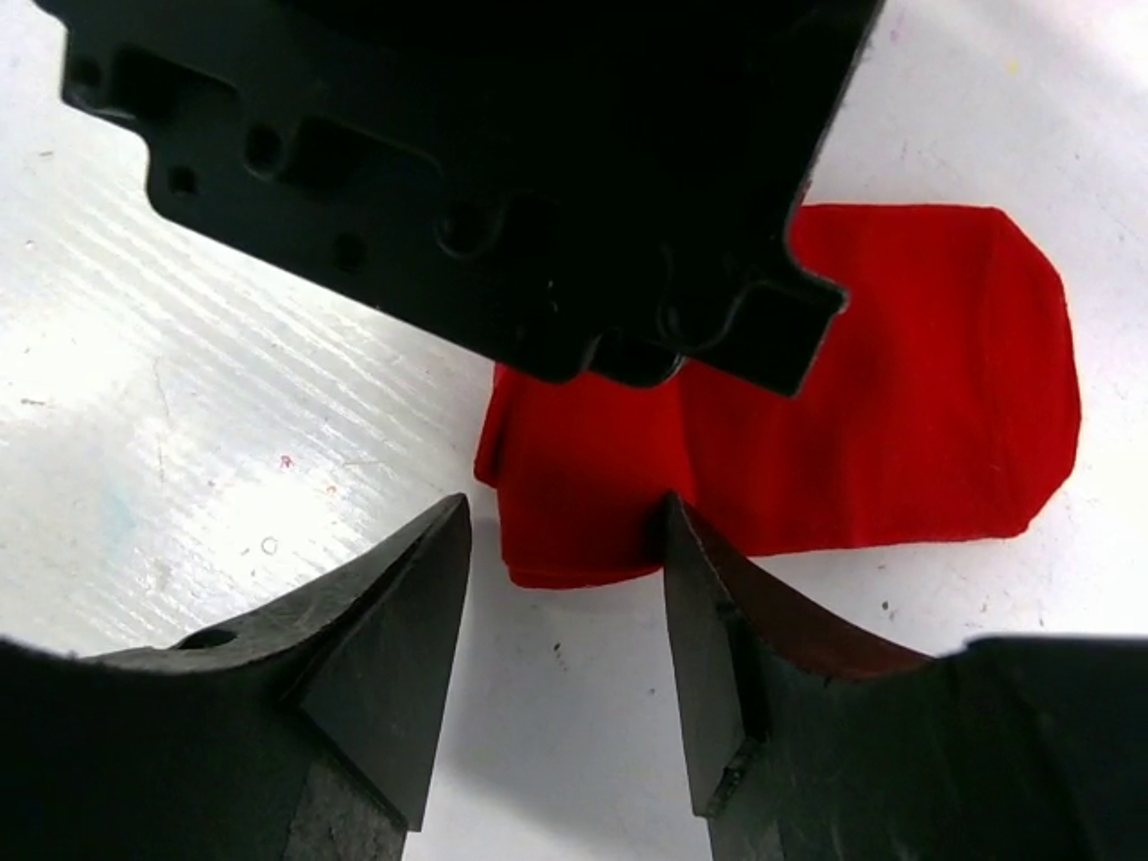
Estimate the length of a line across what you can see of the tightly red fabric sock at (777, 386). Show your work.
Real size ~ 14.1 cm
Edge pixels: (486, 421), (1072, 352)
Size in pixels = sqrt((1072 - 486)**2 + (421 - 352)**2) = 590 px
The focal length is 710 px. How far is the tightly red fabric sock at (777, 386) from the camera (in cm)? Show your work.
Distance from the camera = focal length * real size / size in pixels = 710 * 14.1 / 590 = 17.0 cm
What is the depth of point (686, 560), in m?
0.114
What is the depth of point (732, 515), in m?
0.161
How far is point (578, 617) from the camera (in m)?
0.163
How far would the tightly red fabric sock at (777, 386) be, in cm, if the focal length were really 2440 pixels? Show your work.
Distance from the camera = focal length * real size / size in pixels = 2440 * 14.1 / 590 = 58.3 cm
